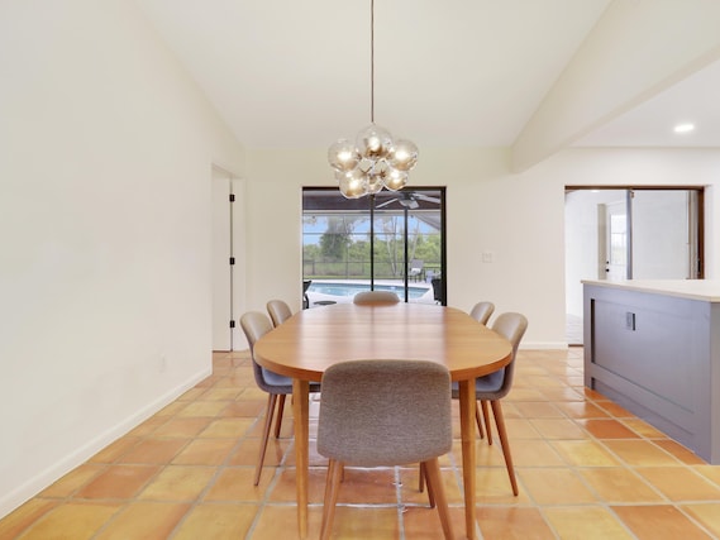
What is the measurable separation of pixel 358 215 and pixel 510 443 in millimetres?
3634

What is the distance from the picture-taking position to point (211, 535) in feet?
5.29

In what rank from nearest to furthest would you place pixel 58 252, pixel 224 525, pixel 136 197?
1. pixel 224 525
2. pixel 58 252
3. pixel 136 197

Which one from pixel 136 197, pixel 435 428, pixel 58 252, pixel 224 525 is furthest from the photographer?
pixel 136 197

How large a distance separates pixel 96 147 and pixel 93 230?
49cm

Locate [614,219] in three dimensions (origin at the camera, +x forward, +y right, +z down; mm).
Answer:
(6615, 4104, -818)

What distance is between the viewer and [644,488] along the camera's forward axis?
6.32 feet

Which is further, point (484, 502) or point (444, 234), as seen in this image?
point (444, 234)

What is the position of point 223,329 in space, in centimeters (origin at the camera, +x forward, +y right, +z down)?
(473, -159, 69)

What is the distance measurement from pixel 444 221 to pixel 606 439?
294 cm

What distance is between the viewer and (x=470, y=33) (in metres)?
3.16

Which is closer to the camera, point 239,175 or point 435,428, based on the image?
point 435,428

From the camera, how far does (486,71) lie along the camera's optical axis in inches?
141

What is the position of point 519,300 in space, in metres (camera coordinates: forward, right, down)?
(4.80, 1.87, 0.36)

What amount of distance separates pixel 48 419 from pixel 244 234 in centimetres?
300

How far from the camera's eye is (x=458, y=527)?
1.65 metres

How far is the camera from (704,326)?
2.16 meters

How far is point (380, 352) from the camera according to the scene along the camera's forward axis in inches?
63.4

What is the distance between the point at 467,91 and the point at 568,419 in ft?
9.61

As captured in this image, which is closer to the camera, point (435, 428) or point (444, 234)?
point (435, 428)

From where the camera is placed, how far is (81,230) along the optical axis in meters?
2.25

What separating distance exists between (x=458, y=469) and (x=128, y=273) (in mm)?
2322

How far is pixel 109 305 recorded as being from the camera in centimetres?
246
